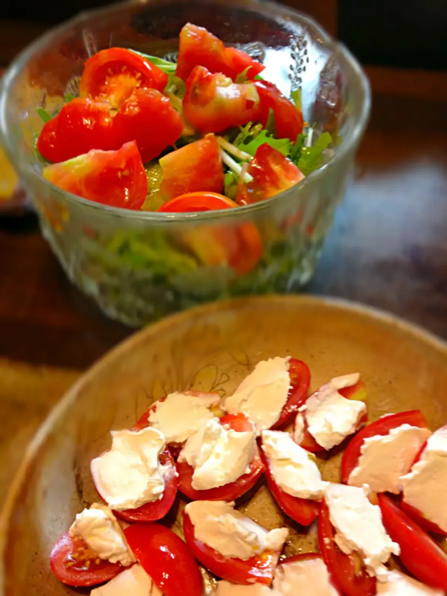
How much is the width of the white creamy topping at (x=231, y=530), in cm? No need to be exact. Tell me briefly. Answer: Best guess: 2 cm.
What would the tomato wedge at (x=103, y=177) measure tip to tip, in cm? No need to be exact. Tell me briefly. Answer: Looks like 5 cm.
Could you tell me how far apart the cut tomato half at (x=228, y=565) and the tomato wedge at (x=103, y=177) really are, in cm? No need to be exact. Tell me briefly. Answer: Roughly 19 cm in a straight line.
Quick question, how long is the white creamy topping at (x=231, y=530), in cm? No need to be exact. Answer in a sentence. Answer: I make the white creamy topping at (x=231, y=530) about 5 cm.
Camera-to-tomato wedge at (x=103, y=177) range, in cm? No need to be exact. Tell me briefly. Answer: 41 cm, roughly.
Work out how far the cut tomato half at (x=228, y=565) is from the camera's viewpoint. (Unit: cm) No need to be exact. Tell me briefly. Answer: 38 cm from the camera.
